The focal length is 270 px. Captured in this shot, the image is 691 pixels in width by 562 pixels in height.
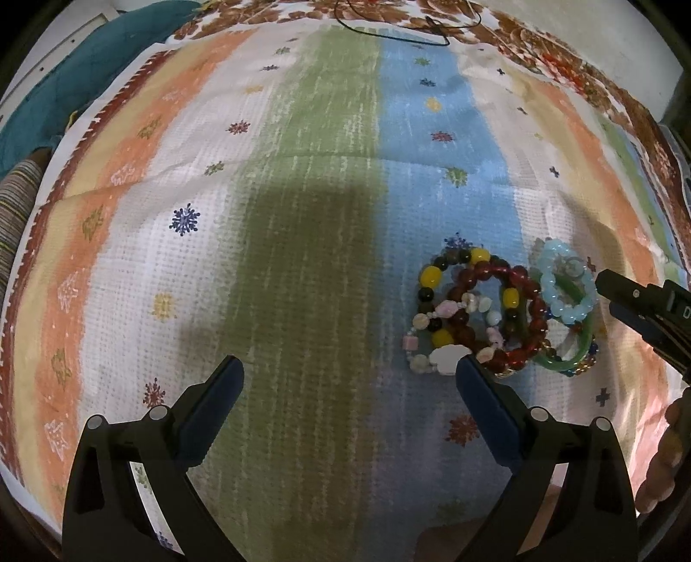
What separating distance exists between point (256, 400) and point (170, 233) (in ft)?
0.41

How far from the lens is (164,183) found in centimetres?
16.7

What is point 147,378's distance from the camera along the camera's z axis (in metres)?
0.12

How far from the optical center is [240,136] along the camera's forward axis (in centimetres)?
18.9

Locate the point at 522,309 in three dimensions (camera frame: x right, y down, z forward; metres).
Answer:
(0.111, 0.016, 0.145)

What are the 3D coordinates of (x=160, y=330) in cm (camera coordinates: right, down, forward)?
(-11.6, 2.8, 13.1)

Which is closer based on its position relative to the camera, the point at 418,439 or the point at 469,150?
the point at 418,439

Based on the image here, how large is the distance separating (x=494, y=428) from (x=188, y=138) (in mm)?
299

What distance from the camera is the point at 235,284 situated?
5.71 inches

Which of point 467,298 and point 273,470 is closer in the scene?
point 273,470

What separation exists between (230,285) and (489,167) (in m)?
0.22

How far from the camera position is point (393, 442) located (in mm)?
123

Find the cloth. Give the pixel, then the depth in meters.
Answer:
(302,260), 0.155 meters

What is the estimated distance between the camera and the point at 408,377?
0.450ft

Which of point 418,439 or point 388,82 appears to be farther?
point 388,82

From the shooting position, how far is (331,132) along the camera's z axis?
193 millimetres

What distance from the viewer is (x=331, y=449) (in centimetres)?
11.9

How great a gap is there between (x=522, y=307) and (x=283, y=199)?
0.17 metres
